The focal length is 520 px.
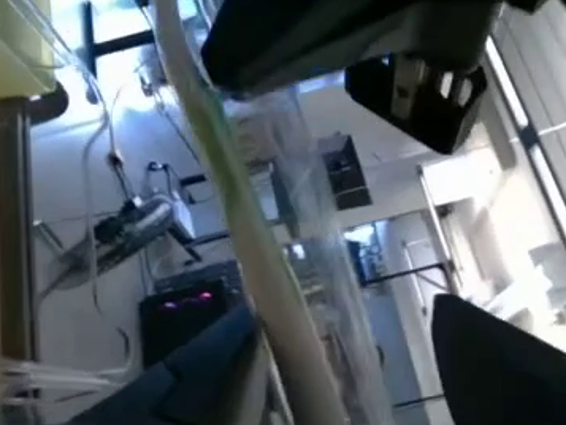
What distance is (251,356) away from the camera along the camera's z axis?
3.37 inches

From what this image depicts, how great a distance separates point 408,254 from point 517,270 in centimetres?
90.0

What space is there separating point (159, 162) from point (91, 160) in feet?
3.490

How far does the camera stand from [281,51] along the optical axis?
4.46 inches

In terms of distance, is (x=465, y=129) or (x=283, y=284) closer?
(x=283, y=284)

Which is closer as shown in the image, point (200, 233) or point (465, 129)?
point (465, 129)

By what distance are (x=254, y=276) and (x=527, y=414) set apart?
0.051 metres

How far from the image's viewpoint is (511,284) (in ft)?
13.551

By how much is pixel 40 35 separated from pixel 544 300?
13.958ft

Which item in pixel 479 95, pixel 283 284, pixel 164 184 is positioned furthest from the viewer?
pixel 164 184

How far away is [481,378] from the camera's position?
0.081 meters

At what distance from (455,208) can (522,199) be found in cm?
59.1

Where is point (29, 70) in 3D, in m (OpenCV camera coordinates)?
(-0.206, -0.116, 0.430)

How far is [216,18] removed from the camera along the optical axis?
11.3 cm

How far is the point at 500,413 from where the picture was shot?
75 millimetres

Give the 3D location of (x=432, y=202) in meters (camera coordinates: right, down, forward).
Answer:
(1.312, -0.090, 4.450)

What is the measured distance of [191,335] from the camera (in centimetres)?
272.5

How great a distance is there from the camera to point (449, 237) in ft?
14.623

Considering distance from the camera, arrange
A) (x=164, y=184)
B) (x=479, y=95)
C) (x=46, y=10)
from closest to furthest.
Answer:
1. (x=479, y=95)
2. (x=46, y=10)
3. (x=164, y=184)

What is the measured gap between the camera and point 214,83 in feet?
0.368

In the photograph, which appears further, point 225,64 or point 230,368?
point 225,64

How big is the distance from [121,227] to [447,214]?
3.349 m

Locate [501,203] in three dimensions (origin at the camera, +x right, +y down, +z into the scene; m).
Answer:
(1.891, -0.076, 4.335)
